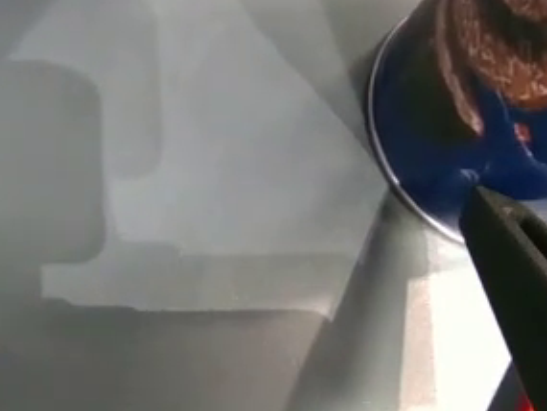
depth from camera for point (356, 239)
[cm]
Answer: 14.8 centimeters
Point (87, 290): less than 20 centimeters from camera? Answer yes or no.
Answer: yes
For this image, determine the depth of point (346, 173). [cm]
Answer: 15.1 centimeters
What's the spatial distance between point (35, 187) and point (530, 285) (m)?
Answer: 0.099 meters
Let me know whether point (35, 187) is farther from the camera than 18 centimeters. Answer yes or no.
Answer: no
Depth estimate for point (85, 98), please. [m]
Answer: 0.142 meters
